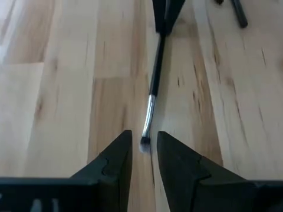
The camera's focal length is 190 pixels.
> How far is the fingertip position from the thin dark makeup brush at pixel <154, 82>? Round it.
About 5 cm
